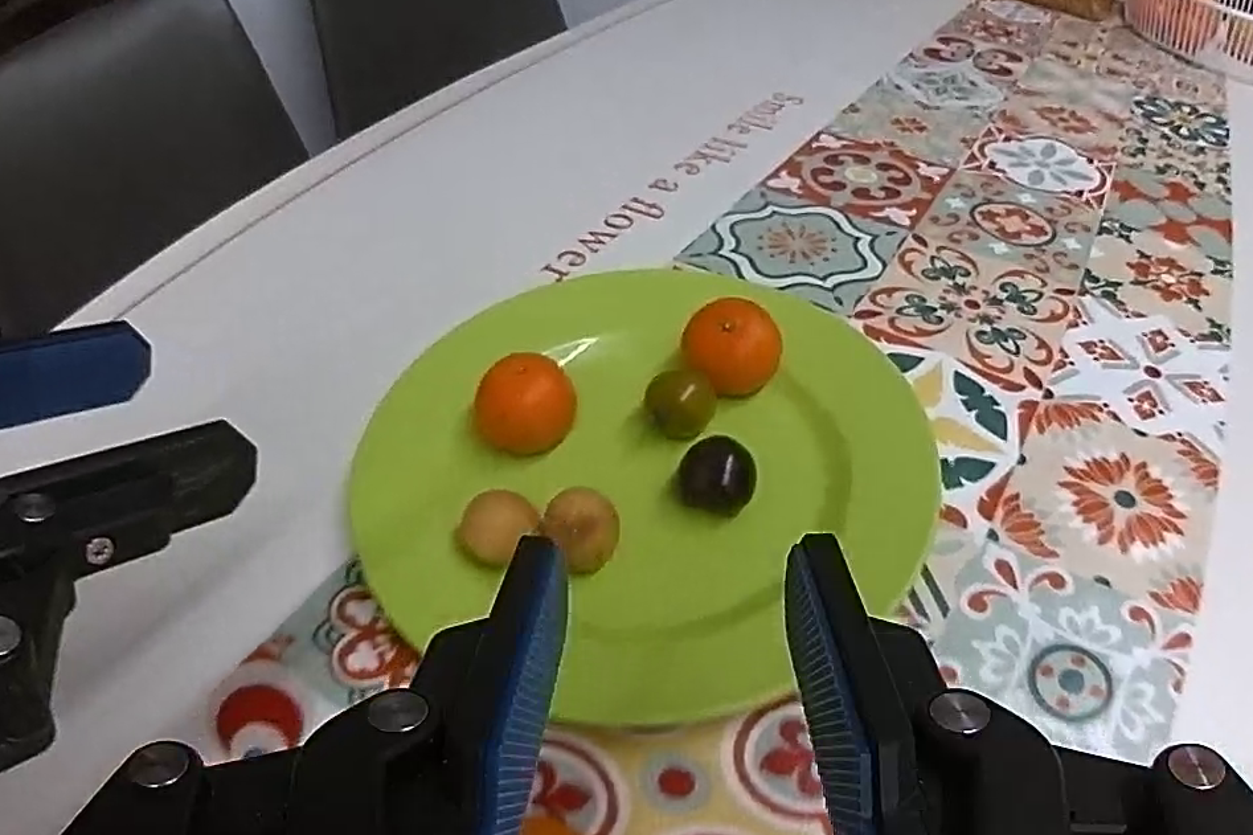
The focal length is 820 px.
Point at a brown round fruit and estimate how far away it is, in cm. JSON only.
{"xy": [580, 516], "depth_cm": 26.6}
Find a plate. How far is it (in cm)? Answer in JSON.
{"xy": [675, 630], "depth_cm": 25.4}
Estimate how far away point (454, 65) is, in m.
1.056
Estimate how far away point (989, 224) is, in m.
0.449
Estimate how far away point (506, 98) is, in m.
0.607
